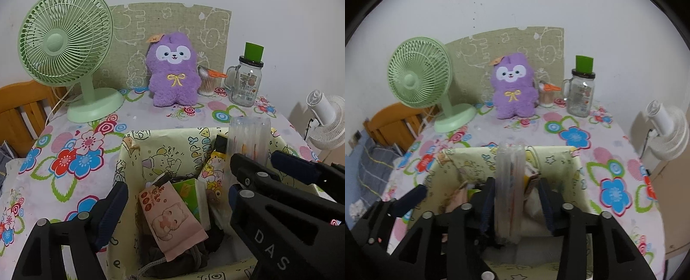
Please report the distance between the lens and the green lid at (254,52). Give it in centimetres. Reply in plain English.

The depth of the green lid at (254,52) is 33.1 cm.

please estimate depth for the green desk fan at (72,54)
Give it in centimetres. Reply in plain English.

Relative to the camera, the green desk fan at (72,54) sits at a depth of 21.8 cm.

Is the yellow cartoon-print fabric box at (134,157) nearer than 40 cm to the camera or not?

yep

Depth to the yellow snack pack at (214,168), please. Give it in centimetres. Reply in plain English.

In camera coordinates, the yellow snack pack at (214,168) has a depth of 16.2 cm.

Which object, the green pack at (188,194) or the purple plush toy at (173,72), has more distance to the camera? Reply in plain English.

In this photo, of the green pack at (188,194) and the purple plush toy at (173,72), the more distant one is the purple plush toy.

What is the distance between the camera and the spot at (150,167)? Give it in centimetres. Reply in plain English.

The image puts the spot at (150,167) at a depth of 19.9 cm.

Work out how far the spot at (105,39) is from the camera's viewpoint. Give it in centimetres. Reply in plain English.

The z-distance from the camera to the spot at (105,39) is 23.7 cm.

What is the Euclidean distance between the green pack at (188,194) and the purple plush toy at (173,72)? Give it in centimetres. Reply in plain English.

The distance separating the green pack at (188,194) and the purple plush toy at (173,72) is roughly 30.9 cm.

